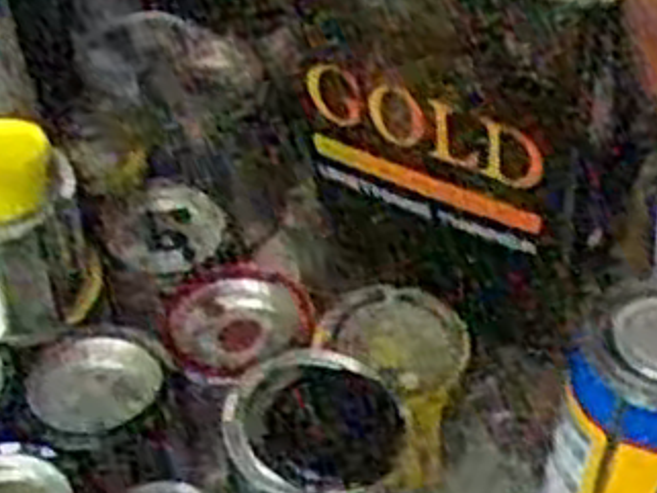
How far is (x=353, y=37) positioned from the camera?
0.706 metres

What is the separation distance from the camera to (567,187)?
70.8cm

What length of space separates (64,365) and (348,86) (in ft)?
0.626

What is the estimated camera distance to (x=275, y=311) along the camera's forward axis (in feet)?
2.518

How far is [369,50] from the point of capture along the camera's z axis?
706 mm

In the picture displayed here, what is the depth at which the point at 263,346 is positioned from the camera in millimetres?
737

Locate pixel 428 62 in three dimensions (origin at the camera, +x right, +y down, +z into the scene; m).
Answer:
(0.045, -0.083, 0.689)

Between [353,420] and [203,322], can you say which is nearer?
[353,420]

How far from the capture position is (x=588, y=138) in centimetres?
68.3

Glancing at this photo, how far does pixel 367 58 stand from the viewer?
0.710m

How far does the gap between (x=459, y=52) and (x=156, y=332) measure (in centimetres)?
21.3

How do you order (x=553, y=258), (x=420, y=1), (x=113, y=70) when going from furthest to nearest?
(x=113, y=70), (x=553, y=258), (x=420, y=1)

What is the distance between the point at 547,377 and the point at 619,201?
11.3cm

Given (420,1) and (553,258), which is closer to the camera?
(420,1)

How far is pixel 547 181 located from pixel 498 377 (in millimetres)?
127

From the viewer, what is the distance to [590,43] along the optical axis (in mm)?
641

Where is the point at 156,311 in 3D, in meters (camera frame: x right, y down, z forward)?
(-0.085, 0.032, 0.760)

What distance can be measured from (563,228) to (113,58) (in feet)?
0.951

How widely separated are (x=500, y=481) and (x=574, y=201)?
170mm

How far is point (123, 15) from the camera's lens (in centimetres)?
86.4

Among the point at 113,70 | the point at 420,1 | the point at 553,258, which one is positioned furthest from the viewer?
the point at 113,70

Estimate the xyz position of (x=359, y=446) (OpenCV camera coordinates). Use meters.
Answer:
(0.014, 0.091, 0.700)

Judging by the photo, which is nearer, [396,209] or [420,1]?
[420,1]
